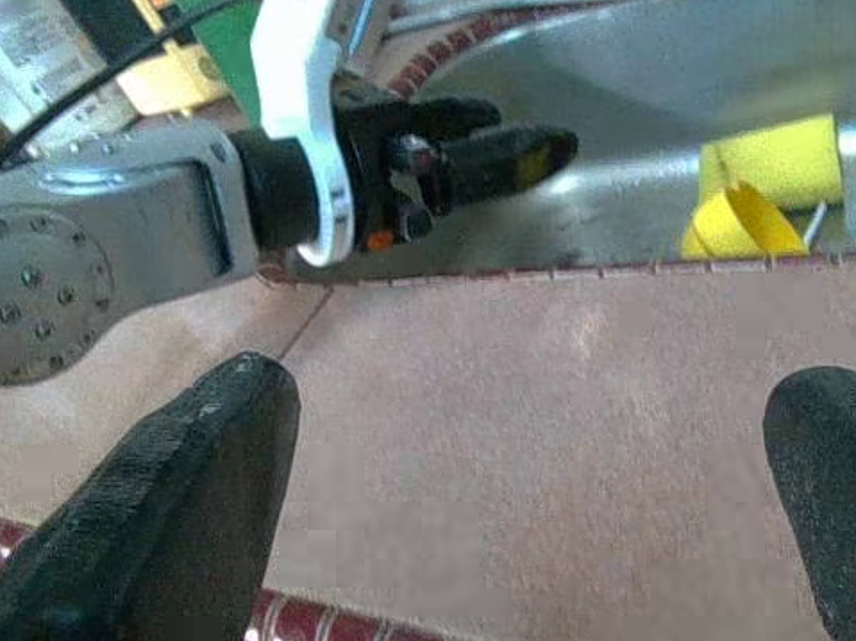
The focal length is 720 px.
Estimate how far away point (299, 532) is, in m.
0.227
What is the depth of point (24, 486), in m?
0.311
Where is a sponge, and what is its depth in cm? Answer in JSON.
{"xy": [790, 161], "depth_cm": 49.7}
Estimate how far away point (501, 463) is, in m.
0.215
